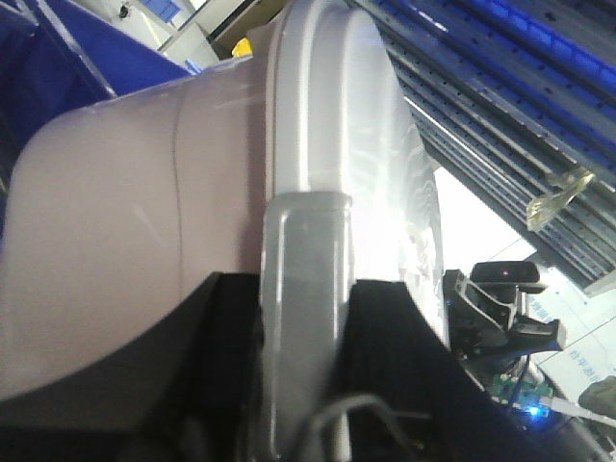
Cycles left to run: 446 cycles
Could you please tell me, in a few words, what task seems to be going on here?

Handling a large pale, wrapped-looking item

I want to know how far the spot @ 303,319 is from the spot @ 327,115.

approx. 5.1 centimetres

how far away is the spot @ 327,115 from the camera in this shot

approx. 11.8 centimetres

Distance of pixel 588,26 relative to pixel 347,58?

approx. 44.2 centimetres

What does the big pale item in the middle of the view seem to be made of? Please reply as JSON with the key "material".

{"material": "plastic"}

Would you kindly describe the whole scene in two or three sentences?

A grey gripper finger on a dark mount is in the foreground, in front of a large, smooth, pale item. Blue surfaces are visible at the upper left, and a long blue ribbed structure runs across the upper right. A black mechanical device and a small glowing blue light can be seen on the right.

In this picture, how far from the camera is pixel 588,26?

approx. 45.7 centimetres

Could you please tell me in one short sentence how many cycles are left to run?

There are 446 cycles left to run.

